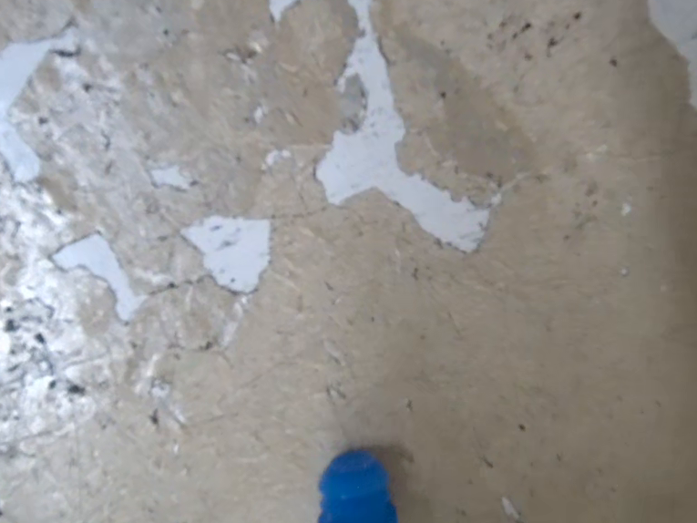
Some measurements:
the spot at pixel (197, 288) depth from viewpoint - 0.12 m
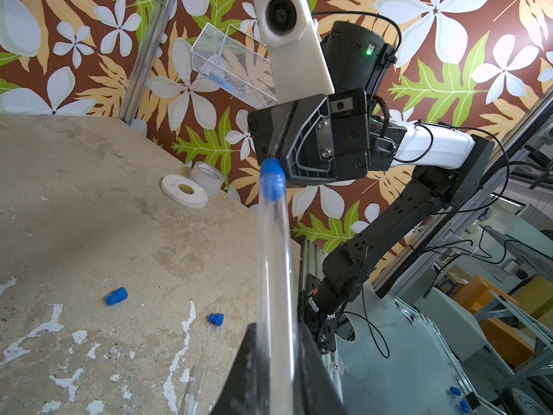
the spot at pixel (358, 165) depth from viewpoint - 0.20 m
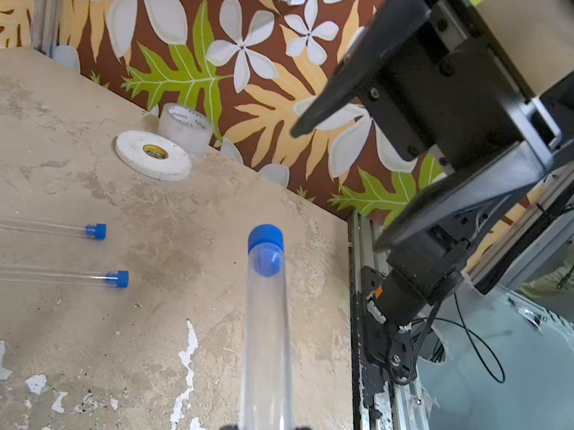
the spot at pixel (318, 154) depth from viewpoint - 0.78 m
